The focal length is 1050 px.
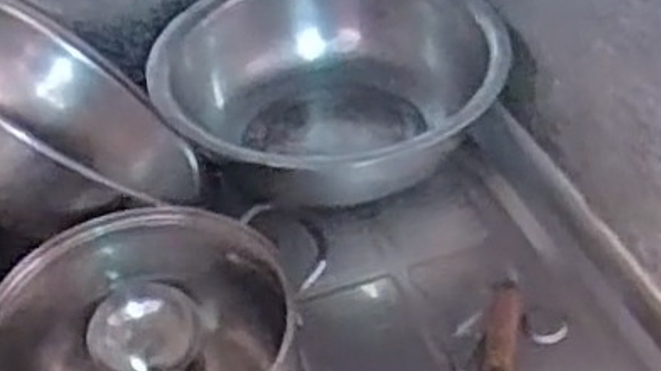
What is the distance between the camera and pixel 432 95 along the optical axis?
1.06 meters

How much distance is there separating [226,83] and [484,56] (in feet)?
0.86

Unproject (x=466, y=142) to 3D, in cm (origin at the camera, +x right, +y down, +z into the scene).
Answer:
(13.3, -4.2, 102.6)

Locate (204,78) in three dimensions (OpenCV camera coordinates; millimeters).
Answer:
(-122, -104, 1020)

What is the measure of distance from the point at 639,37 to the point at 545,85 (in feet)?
0.64

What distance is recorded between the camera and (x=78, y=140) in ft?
3.38

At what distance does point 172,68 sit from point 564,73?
1.211ft

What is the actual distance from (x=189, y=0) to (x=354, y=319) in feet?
1.38

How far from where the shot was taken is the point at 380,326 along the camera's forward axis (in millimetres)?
890

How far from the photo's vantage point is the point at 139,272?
0.85 m

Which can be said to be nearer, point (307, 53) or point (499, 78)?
point (499, 78)

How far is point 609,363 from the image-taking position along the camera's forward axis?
862 mm

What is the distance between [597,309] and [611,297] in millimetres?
16

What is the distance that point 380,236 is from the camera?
38.66 inches

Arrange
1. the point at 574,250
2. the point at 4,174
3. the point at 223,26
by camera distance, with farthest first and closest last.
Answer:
the point at 223,26 > the point at 574,250 > the point at 4,174

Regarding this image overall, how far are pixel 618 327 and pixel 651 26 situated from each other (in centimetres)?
25.8

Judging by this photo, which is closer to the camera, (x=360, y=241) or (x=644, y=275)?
(x=644, y=275)

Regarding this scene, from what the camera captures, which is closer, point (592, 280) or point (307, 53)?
point (592, 280)

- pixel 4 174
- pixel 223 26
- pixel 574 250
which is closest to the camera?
pixel 4 174

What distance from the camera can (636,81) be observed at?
821mm

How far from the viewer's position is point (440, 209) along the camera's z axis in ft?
3.30

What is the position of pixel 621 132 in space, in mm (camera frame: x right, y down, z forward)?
(240, -44, 867)

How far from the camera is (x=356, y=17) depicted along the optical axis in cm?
109.0
